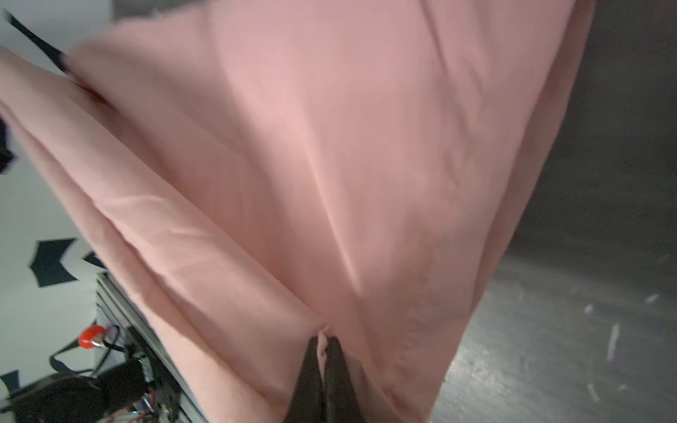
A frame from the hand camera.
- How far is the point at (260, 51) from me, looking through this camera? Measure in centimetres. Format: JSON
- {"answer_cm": 15}
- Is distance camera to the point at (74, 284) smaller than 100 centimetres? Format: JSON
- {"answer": true}
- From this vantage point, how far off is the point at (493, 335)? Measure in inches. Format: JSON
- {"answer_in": 6}
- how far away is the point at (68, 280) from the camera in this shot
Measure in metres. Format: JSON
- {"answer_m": 0.54}
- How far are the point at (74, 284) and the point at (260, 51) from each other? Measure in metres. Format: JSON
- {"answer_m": 0.73}
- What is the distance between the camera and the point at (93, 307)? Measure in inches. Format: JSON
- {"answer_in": 23}
